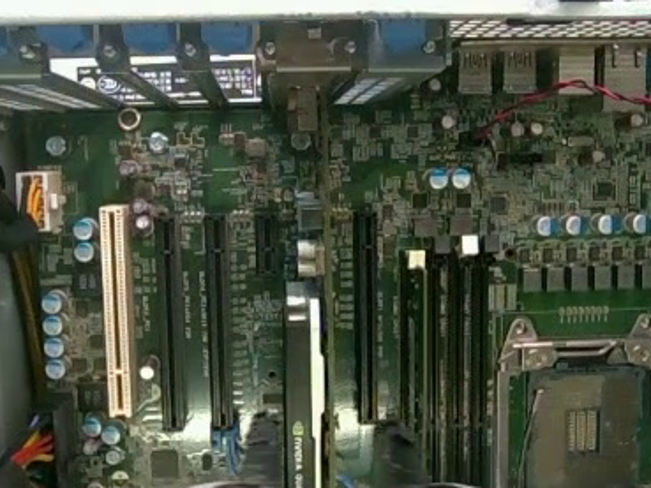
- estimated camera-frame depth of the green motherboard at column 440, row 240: 28 cm
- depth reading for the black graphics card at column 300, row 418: 22 cm
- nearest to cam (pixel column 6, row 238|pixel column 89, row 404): pixel column 6, row 238
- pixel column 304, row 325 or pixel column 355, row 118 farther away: pixel column 355, row 118
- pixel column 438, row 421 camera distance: 30 cm
